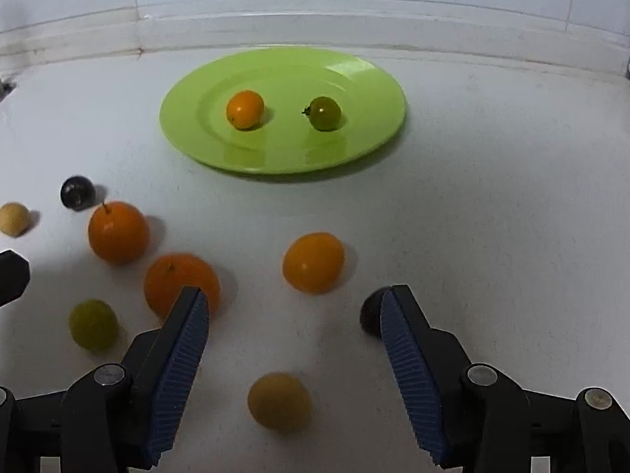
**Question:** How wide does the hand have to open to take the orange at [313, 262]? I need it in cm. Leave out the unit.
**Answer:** 3.1

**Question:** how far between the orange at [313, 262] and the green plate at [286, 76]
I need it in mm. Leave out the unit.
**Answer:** 257

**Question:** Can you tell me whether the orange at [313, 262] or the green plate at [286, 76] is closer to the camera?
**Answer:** orange

